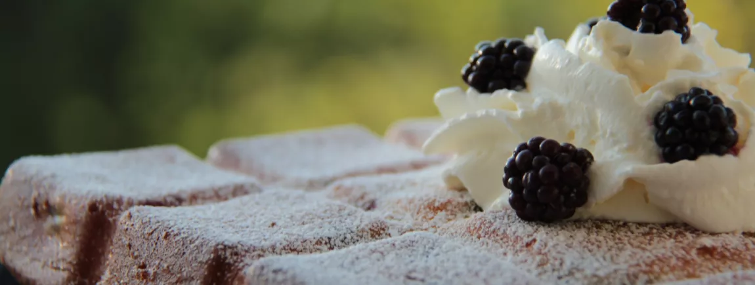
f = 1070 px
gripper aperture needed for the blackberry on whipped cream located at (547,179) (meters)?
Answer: Close to 0.021 m.
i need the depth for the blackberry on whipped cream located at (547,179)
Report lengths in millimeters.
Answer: Around 261 mm.
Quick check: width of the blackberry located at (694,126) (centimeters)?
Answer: 2.0 cm or so.
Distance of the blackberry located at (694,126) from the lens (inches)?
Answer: About 10.2 in from the camera.
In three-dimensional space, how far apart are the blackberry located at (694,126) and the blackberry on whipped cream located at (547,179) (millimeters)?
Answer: I get 38 mm.
